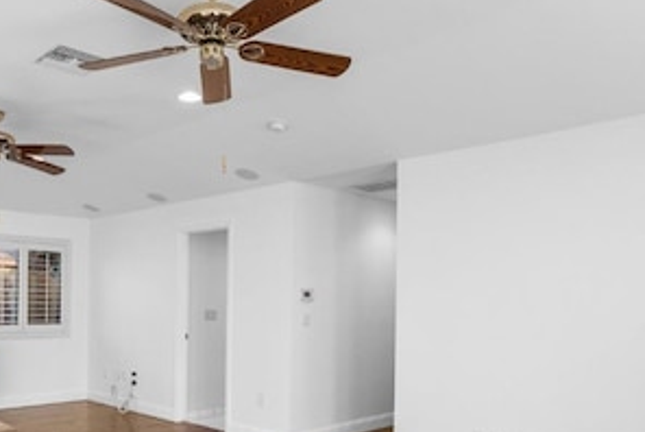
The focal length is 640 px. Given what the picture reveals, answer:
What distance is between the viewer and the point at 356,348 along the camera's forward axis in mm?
6682

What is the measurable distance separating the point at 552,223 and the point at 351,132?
5.03 ft

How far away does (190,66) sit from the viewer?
13.2 feet

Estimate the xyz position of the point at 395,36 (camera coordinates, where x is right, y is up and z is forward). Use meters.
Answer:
(0.36, 0.92, 3.64)

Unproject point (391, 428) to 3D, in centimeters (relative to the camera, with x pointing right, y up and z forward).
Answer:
(73, -232, 693)

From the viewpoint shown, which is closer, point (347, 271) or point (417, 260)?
point (417, 260)

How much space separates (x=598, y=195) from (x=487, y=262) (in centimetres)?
84

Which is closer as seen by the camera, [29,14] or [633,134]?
[29,14]

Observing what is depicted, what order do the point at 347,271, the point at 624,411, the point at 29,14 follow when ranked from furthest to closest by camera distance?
the point at 347,271
the point at 624,411
the point at 29,14

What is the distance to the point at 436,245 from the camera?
5140mm

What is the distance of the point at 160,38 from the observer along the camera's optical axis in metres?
3.45

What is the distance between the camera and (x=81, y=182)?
6801 millimetres

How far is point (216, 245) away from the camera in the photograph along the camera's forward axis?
772 centimetres

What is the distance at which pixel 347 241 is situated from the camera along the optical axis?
22.1 feet

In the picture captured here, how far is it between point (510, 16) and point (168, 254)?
4.97 m

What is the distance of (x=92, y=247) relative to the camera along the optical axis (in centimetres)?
848

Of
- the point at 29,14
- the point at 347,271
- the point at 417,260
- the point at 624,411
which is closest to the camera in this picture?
the point at 29,14

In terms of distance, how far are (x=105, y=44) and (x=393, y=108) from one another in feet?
6.43

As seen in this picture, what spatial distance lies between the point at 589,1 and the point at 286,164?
2.94 m

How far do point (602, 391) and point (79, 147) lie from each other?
4.54 meters

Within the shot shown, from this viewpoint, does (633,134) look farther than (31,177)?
No

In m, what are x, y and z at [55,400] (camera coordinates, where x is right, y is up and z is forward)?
(-3.53, -2.43, 7.89)

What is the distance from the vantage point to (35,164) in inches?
186
